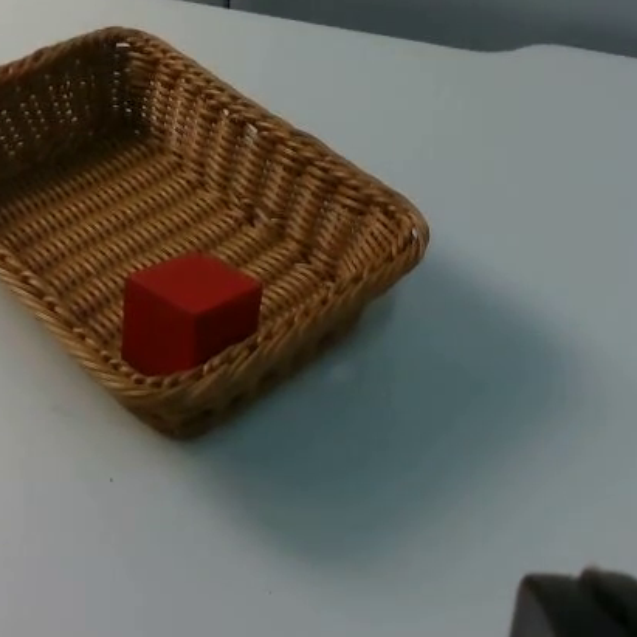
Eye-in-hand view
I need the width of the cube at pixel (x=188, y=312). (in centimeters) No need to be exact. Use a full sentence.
The real width of the cube at pixel (x=188, y=312) is roughly 7 cm.

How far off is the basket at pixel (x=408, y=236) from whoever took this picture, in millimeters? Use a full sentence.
The estimated depth of the basket at pixel (x=408, y=236) from the camera is 489 mm.

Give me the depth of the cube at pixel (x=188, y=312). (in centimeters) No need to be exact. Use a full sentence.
The distance from the camera to the cube at pixel (x=188, y=312) is 44 cm.

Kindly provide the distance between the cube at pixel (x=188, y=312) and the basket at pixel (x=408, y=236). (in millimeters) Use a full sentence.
The straight-line distance between the cube at pixel (x=188, y=312) and the basket at pixel (x=408, y=236) is 131 mm.

